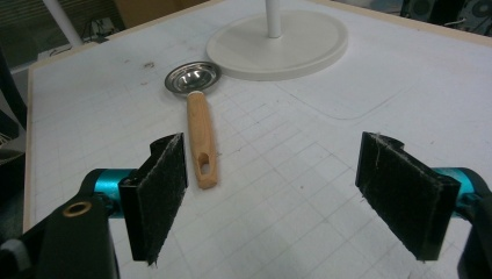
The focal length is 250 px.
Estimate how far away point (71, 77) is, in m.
0.404
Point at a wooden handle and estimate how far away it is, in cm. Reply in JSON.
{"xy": [202, 143], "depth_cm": 22.6}
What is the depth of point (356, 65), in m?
0.310
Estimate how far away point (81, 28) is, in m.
1.877
